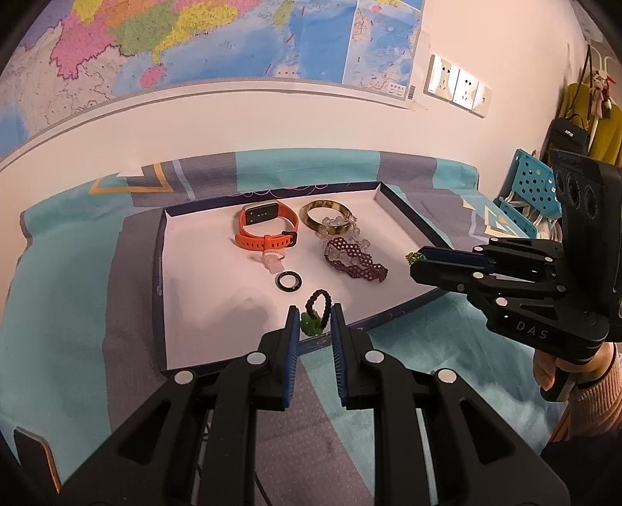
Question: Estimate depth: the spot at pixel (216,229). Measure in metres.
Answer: 0.253m.

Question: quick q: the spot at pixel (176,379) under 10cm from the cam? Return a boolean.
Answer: True

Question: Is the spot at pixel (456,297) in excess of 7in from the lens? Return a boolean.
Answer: True

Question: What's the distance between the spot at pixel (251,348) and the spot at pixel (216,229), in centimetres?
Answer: 14.5cm.

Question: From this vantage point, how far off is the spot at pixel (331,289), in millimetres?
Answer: 220mm.

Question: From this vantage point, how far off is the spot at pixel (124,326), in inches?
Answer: 6.0in.

